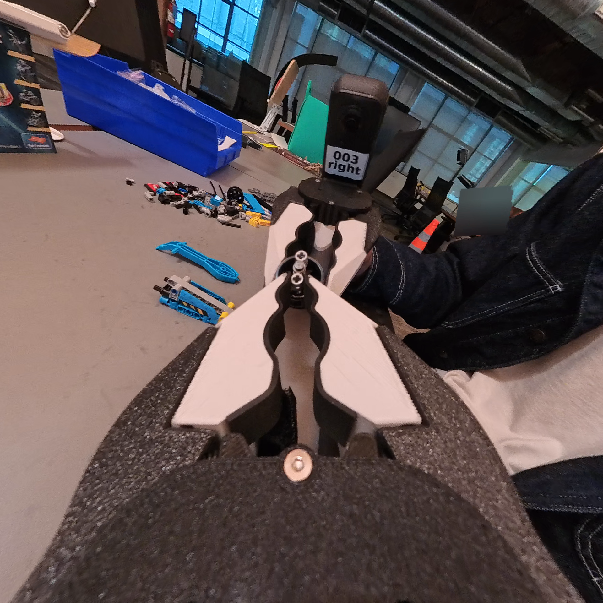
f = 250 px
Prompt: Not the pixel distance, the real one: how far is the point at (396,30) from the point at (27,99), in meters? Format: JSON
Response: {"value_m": 6.295}

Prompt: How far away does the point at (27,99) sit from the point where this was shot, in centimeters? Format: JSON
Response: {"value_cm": 31.1}

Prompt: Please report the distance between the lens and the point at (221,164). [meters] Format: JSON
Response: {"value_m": 0.551}

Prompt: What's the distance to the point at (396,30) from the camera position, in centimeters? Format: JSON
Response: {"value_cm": 434.8}

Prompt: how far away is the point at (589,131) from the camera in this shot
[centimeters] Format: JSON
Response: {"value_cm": 420.7}

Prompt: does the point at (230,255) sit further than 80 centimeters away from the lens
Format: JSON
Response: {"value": false}

